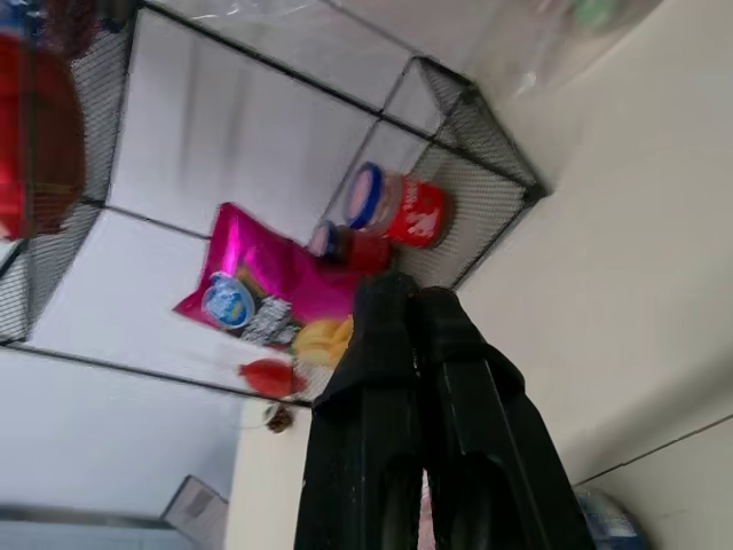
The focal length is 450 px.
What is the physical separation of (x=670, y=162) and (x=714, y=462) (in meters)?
0.137

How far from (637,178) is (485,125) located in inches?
6.75

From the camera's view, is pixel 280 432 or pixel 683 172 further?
pixel 280 432

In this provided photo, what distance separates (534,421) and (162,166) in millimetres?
534

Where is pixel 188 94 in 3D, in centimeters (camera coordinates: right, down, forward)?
(-17.2, -18.5, 45.7)

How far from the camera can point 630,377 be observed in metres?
0.206

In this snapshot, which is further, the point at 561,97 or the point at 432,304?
the point at 561,97

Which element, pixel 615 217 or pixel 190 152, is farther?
pixel 190 152

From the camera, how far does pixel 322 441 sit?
0.205ft

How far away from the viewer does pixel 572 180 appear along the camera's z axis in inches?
10.91

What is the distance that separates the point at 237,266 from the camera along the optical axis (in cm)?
35.9

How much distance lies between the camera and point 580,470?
0.702 ft

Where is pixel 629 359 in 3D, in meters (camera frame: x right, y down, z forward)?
(0.125, 0.038, 0.209)

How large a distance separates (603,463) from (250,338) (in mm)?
281

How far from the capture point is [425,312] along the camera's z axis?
0.273 feet

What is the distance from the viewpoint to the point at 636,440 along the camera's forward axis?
0.641 ft

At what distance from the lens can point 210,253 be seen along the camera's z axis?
0.372 meters

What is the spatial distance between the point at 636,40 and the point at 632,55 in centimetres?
1.0

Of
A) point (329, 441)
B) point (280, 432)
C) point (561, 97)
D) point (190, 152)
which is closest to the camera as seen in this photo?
point (329, 441)

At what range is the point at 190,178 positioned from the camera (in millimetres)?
526

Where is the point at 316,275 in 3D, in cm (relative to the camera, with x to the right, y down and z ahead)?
(-3.5, -0.1, 37.8)

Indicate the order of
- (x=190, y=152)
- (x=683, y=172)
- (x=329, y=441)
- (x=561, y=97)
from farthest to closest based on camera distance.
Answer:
(x=190, y=152) > (x=561, y=97) > (x=683, y=172) > (x=329, y=441)

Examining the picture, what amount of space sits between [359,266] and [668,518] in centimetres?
30.8
